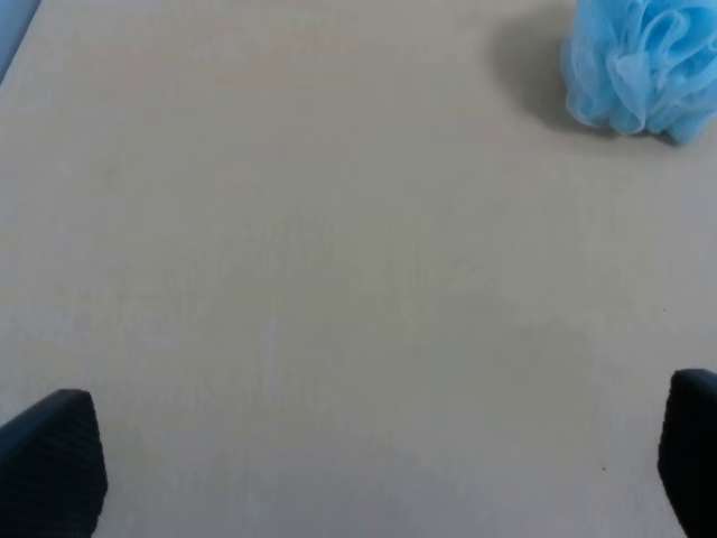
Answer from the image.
I'd like to know the distance between the point at 160,348 and the point at 299,160. (Unit: inches) -> 6.3 inches
does the point at 160,348 sit closer to the lens than the point at 530,222 does -> yes
What depth would a depth sensor at the camera report for the point at 281,444, in inches? -> 14.3 inches
I'm wondering how far the point at 281,444 is from the point at 678,210. (Unit: inches) -> 12.0 inches
depth of the point at 555,487
(Unit: inches) -> 14.2 inches
does the camera sit more than 30 inches from the point at 75,271 -> no
